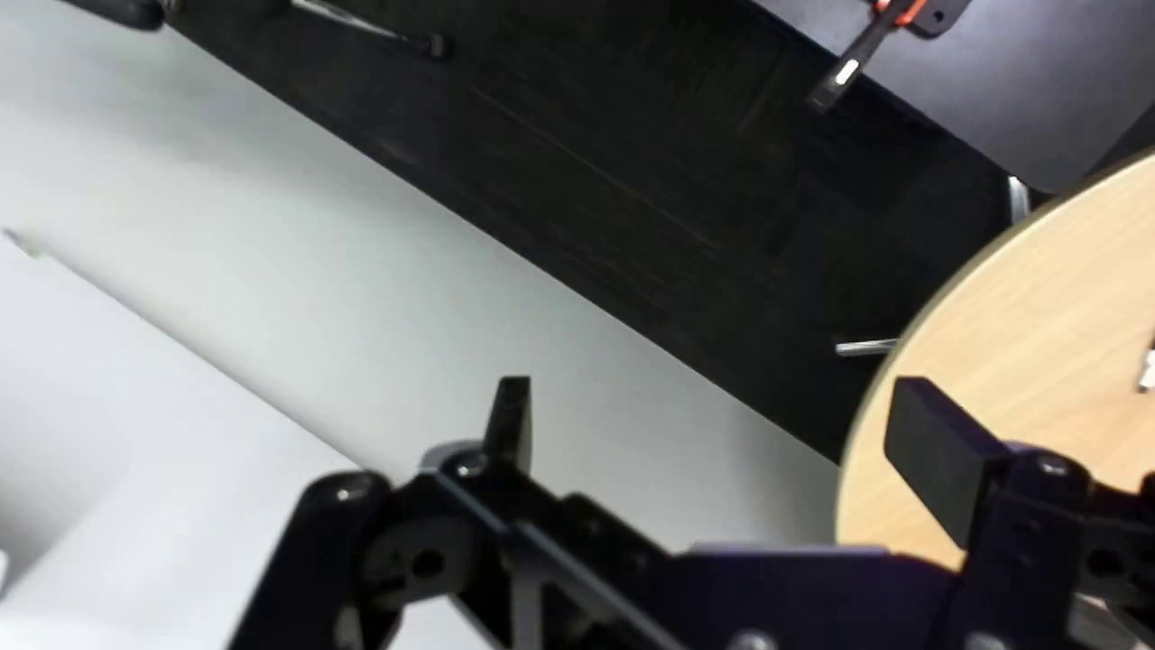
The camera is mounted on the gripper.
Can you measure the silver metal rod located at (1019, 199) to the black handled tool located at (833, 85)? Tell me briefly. Looks like 0.824 m.
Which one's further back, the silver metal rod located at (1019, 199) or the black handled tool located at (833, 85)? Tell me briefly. The silver metal rod is the more distant one.
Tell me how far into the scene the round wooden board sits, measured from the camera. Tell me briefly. 0.557 m from the camera.
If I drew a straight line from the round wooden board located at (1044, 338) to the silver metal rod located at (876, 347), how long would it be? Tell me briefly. Somewhere around 0.699 m.
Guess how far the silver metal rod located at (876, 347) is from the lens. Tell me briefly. 1.236 m, roughly.
